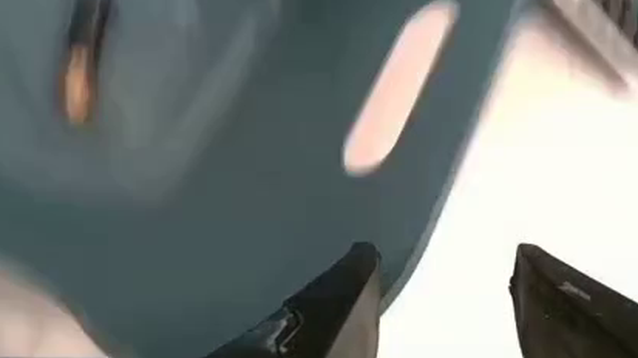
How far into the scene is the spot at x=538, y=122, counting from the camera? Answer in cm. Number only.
28.5
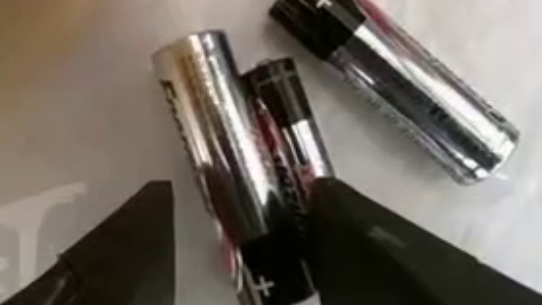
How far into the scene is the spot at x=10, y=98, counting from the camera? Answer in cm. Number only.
12.0
